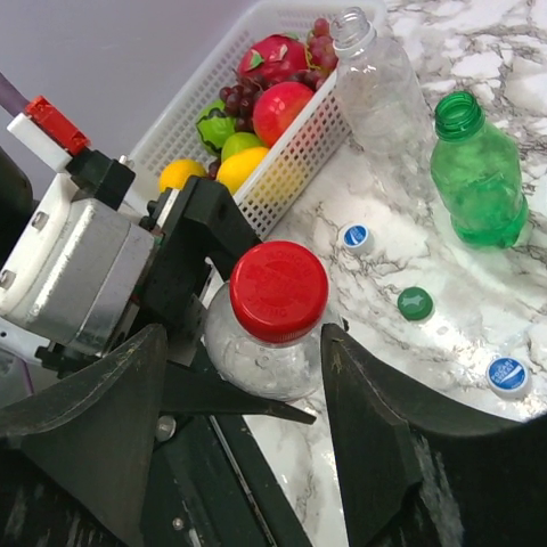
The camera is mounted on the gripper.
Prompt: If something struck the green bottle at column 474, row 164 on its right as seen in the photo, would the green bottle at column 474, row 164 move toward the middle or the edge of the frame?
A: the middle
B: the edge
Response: A

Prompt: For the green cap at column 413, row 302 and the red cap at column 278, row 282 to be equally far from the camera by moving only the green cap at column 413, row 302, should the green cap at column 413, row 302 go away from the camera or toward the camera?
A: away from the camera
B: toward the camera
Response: B

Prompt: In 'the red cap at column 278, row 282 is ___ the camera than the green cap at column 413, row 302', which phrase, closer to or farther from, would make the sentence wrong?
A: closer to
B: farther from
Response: B

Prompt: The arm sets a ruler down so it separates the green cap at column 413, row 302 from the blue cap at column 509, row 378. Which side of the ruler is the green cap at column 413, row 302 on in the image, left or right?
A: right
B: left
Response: B

